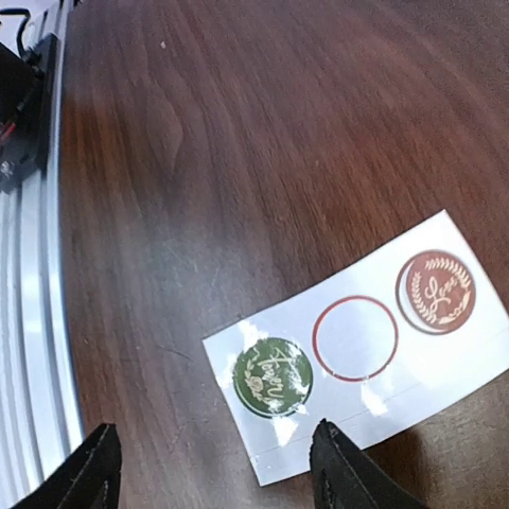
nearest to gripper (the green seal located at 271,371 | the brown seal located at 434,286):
The green seal
